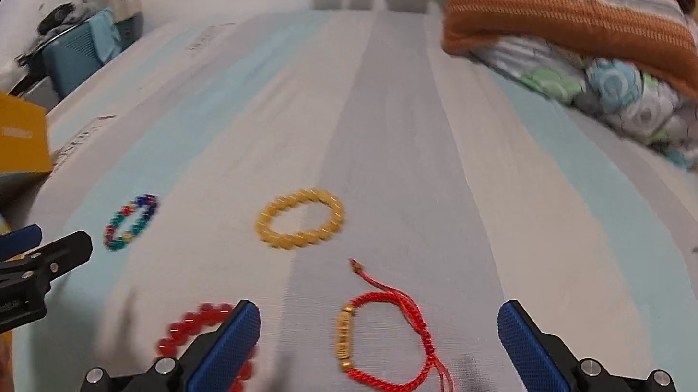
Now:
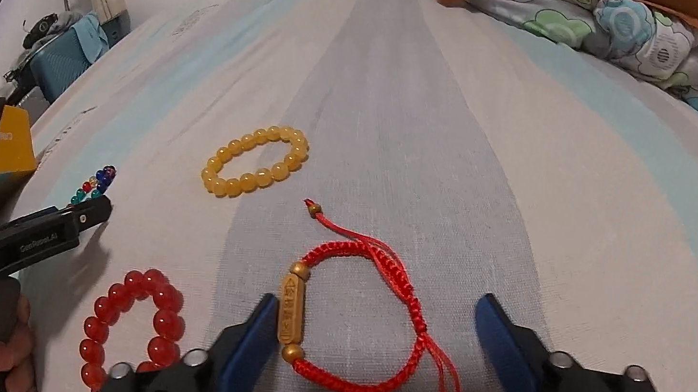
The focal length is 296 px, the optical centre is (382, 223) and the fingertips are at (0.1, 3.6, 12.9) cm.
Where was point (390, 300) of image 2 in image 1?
[410, 332]
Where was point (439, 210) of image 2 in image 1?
[444, 272]
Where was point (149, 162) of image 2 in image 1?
[196, 200]
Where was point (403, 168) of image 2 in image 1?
[418, 237]
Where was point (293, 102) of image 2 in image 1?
[325, 163]
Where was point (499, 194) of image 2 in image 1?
[486, 265]
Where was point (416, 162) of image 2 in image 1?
[428, 233]
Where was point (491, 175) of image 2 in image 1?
[481, 249]
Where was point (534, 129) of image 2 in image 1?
[517, 204]
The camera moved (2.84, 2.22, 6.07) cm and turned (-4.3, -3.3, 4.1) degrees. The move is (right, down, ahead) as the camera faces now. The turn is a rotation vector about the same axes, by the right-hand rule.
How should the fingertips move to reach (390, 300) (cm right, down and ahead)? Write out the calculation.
Match in image 1: (410, 332)
Lens distortion: too large to triangulate
Estimated depth ≈ 11.3 cm
Right of the camera = (x − centre x) × depth / focal length = (390 − 382) × 11.3 / 296 = 0.3 cm
Down from the camera = (y − centre y) × depth / focal length = (300 − 223) × 11.3 / 296 = 2.9 cm
Offset = (right, down, depth) − fingertips = (0.3, 2.9, 11.3) − (0.1, 3.6, 12.9) = (0.2, -0.7, -1.6) cm
Between the fingers? maybe
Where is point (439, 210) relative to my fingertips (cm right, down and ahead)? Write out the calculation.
Match in image 1: (444, 272)
Lens distortion: too large to triangulate
Estimated depth ≈ 14.4 cm
Right of the camera = (x − centre x) × depth / focal length = (439 − 382) × 14.4 / 296 = 2.8 cm
Down from the camera = (y − centre y) × depth / focal length = (210 − 223) × 14.4 / 296 = -0.6 cm
Offset = (right, down, depth) − fingertips = (2.8, -0.6, 14.4) − (0.1, 3.6, 12.9) = (2.7, -4.2, 1.5) cm
Between the fingers? no
